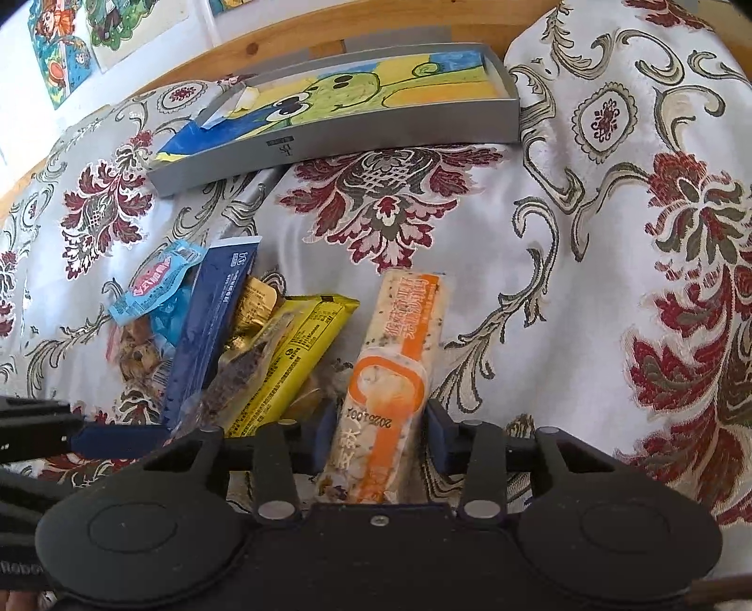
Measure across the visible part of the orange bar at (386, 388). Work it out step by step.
True size ≈ 3.2 cm
Endpoints: (350, 378), (426, 399)
Size in pixels = √((426 - 350)² + (399 - 378)²) = 79 px
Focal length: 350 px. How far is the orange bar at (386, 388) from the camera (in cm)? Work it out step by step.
Depth = focal length × true size / size in pixels = 350 × 3.2 / 79 = 14.2 cm
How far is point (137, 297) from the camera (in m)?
0.22
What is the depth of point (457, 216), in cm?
20.0
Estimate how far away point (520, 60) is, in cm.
24.0
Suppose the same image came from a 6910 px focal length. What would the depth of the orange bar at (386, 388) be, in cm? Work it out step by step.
Depth = focal length × true size / size in pixels = 6910 × 3.2 / 79 = 279.9 cm
